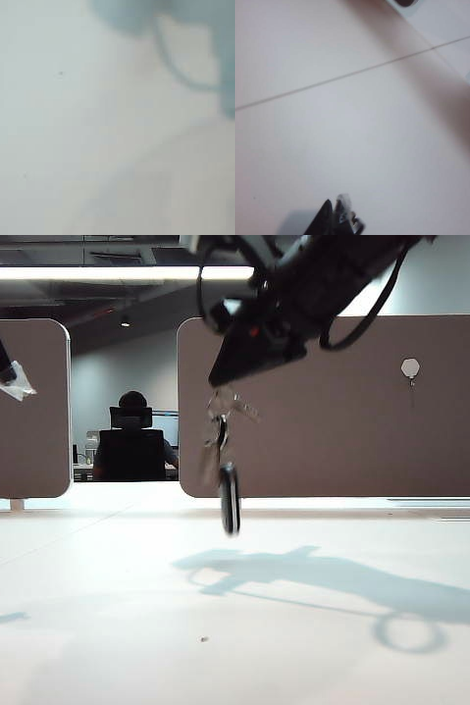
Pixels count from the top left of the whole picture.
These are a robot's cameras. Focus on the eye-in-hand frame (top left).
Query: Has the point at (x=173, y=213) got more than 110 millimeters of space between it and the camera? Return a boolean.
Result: true
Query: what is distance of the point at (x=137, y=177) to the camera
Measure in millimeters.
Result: Roughly 261 millimeters.
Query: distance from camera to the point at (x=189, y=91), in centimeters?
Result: Roughly 28.4 centimeters from the viewpoint.
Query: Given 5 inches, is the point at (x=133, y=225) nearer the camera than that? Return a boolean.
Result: false
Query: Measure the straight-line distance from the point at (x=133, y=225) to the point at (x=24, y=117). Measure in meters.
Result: Estimated: 0.078 meters.
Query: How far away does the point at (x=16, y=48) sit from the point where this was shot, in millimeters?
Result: That's 276 millimeters.
